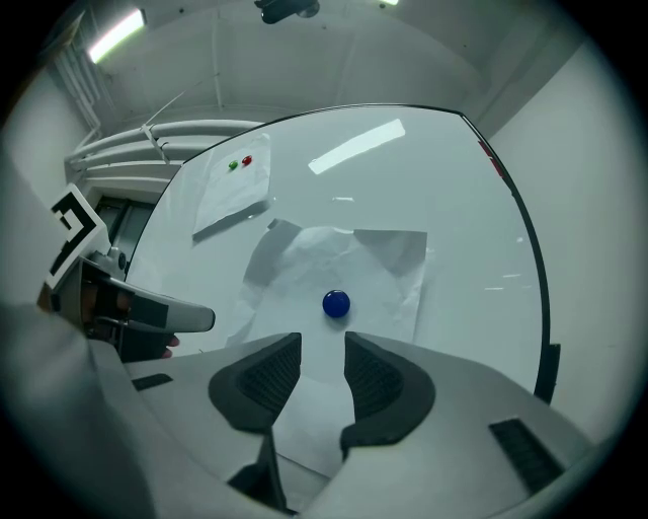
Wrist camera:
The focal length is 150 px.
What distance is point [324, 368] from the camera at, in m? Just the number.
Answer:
0.139
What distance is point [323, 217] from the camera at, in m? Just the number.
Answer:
0.208
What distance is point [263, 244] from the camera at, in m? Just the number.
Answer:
0.216
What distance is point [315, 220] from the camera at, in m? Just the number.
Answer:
0.210
